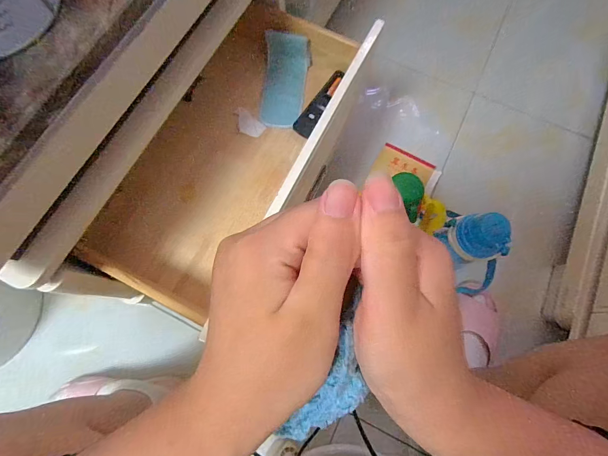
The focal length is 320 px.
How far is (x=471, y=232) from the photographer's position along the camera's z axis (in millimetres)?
542

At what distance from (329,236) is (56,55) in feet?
1.012

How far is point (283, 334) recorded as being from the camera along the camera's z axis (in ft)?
0.393

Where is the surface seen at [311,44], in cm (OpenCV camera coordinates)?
(1.3, -33.6, 58.3)

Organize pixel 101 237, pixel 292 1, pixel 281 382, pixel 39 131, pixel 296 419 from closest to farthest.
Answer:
1. pixel 281 382
2. pixel 296 419
3. pixel 39 131
4. pixel 101 237
5. pixel 292 1

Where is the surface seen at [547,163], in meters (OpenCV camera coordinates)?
(0.615, -0.164, 0.803)

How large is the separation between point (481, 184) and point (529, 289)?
0.281m

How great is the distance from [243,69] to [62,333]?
65.5cm

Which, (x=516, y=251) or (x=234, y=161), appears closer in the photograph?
(x=234, y=161)

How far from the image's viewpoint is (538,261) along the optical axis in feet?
2.300

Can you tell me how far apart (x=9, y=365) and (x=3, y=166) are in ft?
1.775

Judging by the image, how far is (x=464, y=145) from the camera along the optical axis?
804 mm

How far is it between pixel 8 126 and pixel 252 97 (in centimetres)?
40.3

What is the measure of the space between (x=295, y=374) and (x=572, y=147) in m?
0.950

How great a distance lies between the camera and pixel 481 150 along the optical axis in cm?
81.1

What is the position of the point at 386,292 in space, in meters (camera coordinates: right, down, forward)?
(0.031, 0.024, 0.120)

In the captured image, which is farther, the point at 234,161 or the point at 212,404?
the point at 234,161

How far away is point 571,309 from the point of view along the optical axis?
574 mm

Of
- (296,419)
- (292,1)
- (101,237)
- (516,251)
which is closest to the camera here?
(296,419)

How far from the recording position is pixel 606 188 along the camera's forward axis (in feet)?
2.072

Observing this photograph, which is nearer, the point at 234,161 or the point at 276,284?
the point at 276,284

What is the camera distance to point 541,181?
2.648ft

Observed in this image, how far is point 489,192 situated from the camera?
2.701 ft
